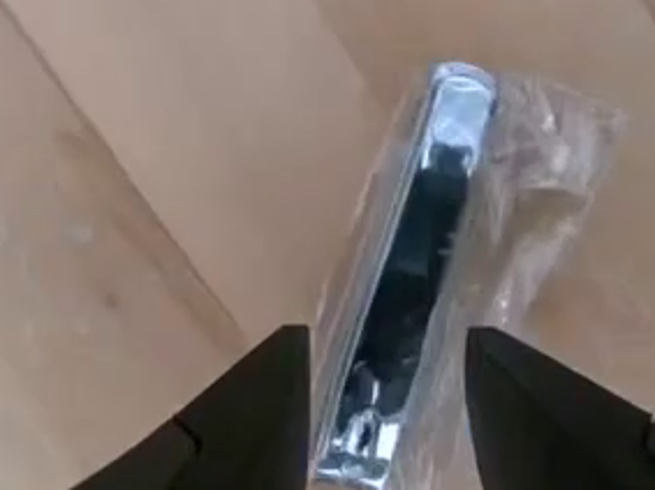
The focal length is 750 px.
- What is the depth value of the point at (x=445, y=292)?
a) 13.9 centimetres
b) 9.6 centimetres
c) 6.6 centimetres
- a
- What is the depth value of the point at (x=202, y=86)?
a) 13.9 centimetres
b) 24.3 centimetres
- a
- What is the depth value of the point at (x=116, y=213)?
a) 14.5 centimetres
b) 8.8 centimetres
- a
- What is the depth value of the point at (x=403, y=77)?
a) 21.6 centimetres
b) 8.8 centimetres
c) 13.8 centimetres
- c
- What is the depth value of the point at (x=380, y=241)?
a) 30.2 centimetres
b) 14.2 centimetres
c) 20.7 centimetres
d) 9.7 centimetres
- b
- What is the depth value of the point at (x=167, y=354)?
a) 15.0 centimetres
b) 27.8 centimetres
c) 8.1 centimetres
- a
